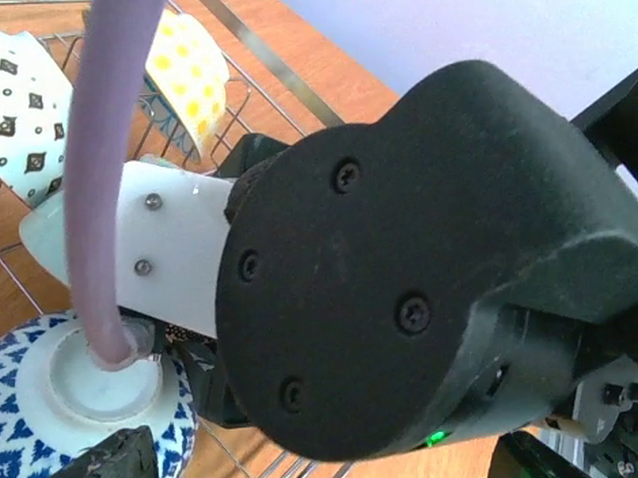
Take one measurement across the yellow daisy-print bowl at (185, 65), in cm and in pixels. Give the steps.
Real size ≈ 8.9 cm
Edge pixels: (179, 147), (193, 18)
Size in pixels = sqrt((193 - 179)^2 + (147 - 18)^2) = 130 px
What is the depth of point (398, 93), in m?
0.763
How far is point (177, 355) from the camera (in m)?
0.252
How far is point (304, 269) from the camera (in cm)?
8.8
